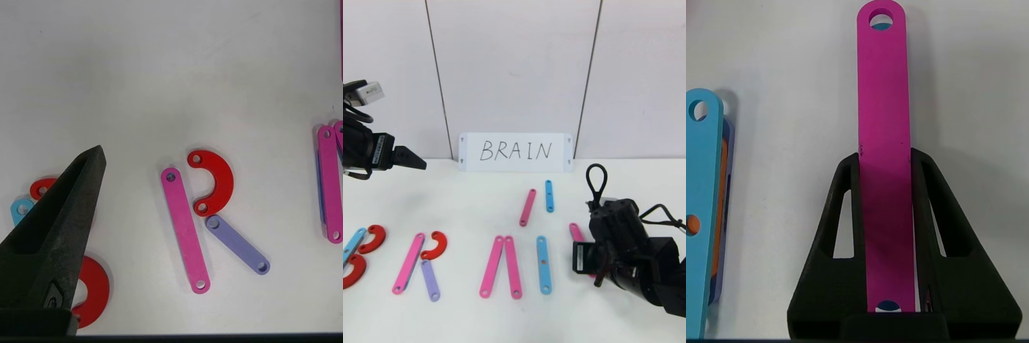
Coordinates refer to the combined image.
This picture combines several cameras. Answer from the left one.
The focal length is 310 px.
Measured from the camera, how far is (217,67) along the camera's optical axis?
0.322m

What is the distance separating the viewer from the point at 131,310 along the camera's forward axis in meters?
0.316

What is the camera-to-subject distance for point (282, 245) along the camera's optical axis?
32.7 cm

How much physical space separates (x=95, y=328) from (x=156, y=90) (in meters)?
0.247

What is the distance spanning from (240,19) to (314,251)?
269 mm

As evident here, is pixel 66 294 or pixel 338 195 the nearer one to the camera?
pixel 66 294

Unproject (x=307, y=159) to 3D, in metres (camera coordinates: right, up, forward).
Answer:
(0.152, 0.013, 0.328)

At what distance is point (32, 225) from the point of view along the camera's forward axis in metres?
0.087

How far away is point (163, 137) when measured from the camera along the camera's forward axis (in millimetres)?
318

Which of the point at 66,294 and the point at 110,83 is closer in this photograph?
the point at 66,294

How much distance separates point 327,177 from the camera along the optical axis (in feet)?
1.051

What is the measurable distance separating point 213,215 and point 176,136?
90mm

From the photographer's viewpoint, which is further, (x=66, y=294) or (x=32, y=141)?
(x=32, y=141)

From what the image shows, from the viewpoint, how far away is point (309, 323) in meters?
0.329

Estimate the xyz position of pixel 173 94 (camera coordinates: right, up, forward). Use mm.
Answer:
(3, 80, 319)

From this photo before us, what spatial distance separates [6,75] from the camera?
30.9cm

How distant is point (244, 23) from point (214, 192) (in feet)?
0.610
